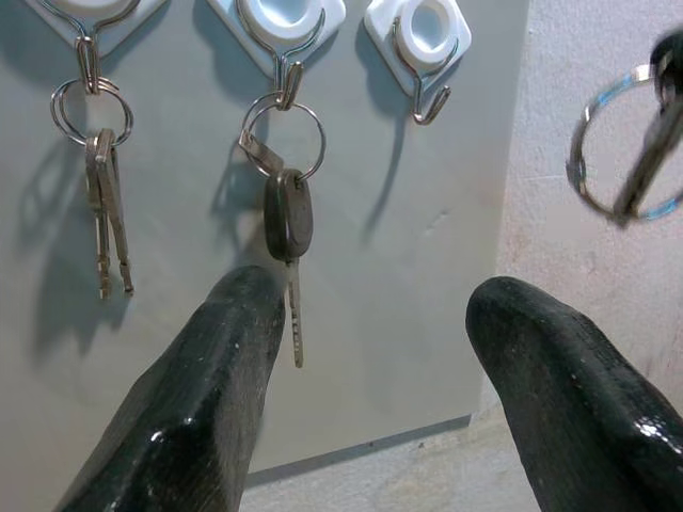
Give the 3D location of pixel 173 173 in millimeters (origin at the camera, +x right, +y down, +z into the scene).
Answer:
(-66, -31, 167)

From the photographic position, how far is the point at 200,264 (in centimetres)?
18.0

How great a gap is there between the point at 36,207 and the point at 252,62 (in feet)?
0.307

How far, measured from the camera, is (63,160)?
0.150 m

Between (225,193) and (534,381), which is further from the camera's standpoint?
(225,193)

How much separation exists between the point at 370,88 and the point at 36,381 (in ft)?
0.594

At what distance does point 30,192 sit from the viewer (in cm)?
14.9

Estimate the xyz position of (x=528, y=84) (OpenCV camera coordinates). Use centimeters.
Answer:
(10.3, -9.6, 24.4)

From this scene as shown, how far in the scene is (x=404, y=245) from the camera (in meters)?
0.226

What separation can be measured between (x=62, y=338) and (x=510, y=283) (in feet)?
0.535

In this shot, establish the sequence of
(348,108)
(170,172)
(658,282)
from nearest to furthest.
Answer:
1. (170,172)
2. (348,108)
3. (658,282)

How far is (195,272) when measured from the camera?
0.591 ft

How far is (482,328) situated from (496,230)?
0.174m

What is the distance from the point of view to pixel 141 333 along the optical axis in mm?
177

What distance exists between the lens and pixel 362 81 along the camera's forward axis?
0.192m

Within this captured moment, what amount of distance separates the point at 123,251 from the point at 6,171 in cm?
4.4

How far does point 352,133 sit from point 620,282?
0.869 feet

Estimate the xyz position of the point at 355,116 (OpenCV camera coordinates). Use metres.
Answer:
(0.005, -0.062, 0.195)

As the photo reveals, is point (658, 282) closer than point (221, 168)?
No

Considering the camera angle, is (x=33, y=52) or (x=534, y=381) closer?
(x=534, y=381)

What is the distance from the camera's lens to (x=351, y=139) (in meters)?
0.197

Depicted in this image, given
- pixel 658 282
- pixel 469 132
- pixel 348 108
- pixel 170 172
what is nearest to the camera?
pixel 170 172

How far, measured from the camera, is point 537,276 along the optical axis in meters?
0.290
